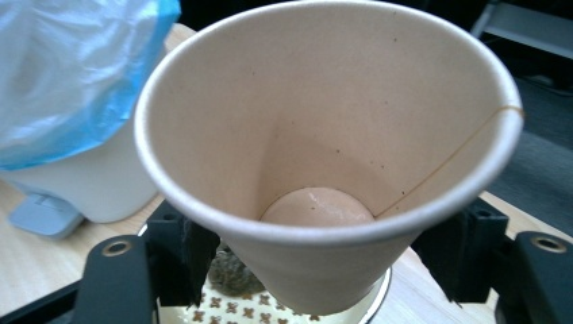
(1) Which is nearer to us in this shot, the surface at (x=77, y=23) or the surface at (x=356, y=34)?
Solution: The surface at (x=356, y=34).
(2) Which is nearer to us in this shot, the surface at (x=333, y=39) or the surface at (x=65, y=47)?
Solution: The surface at (x=333, y=39).
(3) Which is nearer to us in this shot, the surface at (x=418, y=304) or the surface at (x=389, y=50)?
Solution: The surface at (x=389, y=50).
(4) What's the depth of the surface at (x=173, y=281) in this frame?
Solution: About 7.2 cm.
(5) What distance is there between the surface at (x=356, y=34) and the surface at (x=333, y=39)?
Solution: About 0.7 cm.
